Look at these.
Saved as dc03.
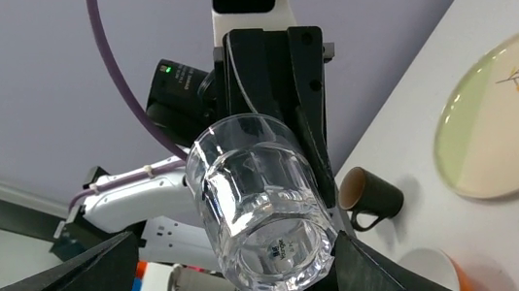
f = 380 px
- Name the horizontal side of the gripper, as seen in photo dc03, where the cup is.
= right
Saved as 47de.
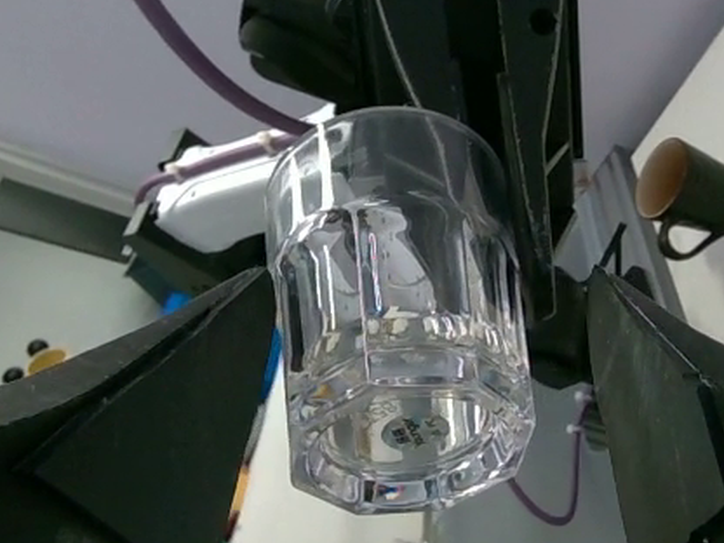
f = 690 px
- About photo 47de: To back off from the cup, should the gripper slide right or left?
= left
